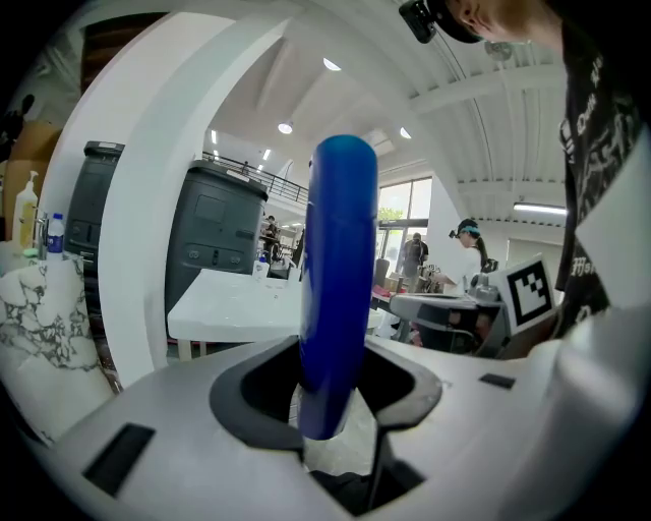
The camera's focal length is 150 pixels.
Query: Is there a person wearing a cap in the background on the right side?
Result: Yes, there is
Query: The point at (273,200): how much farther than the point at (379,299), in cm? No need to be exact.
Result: 459 cm.
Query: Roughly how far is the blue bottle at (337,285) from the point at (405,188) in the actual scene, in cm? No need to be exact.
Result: 676 cm.
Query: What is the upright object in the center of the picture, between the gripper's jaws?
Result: A blue cylinder with a rounded top
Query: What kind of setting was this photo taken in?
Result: A large indoor room with white walls
